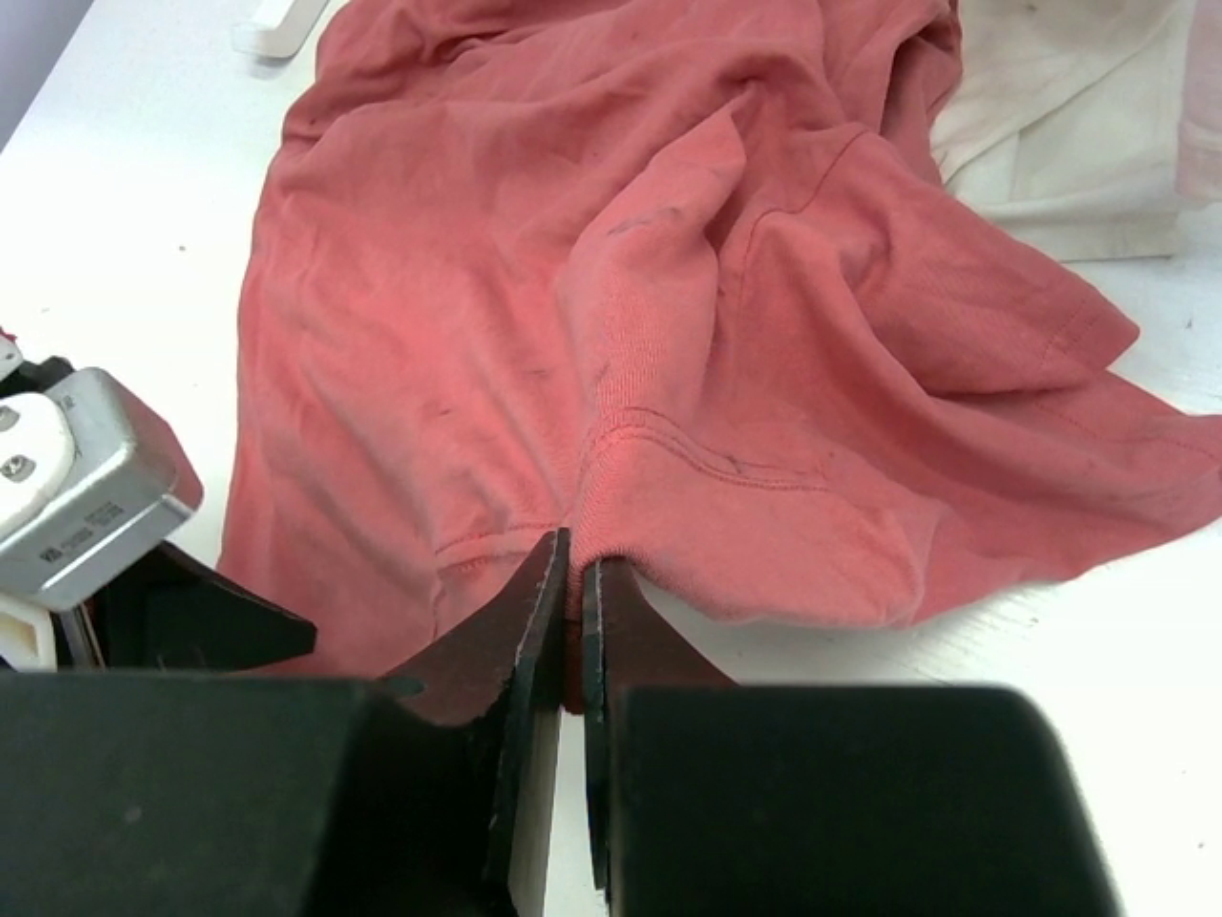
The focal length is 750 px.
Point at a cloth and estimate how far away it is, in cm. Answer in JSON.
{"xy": [625, 272], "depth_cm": 22.1}
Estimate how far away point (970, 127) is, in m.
0.301
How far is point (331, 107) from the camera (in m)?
0.423
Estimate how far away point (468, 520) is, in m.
0.285
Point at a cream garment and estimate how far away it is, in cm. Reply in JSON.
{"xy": [1058, 128], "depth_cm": 29.8}
